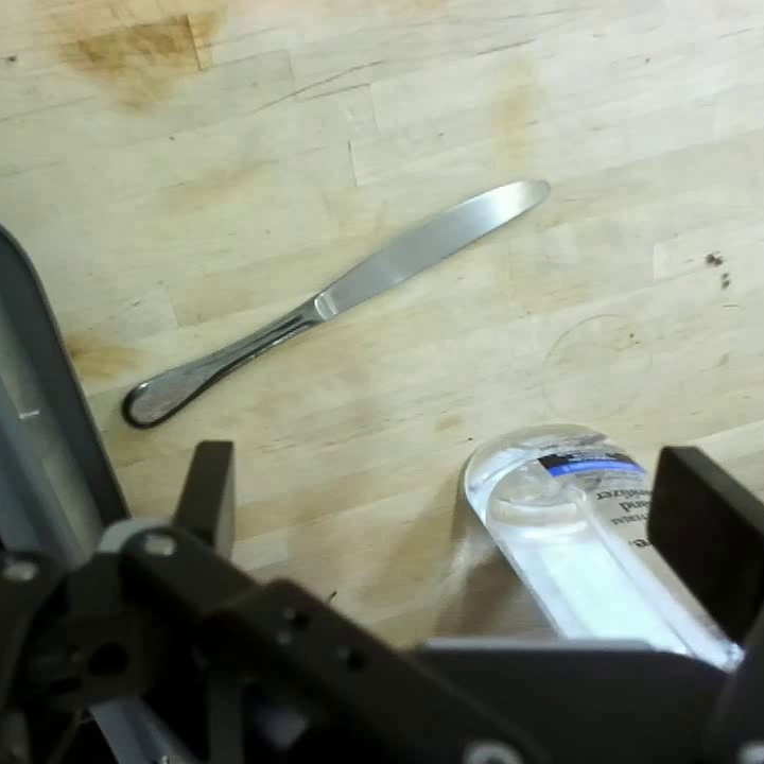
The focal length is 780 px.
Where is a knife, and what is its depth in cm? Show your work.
Location: (431, 242)
Edges: (124, 417), (538, 180)
Apparent span = √((538 − 124)² + (417 − 180)²) = 477 px
Actual span ≈ 24.9 cm
Depth = focal length × actual span ÷ apparent span = 780 × 24.9 ÷ 477 = 40.7 cm
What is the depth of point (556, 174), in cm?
40.0
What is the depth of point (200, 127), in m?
0.363
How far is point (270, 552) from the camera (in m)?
0.475
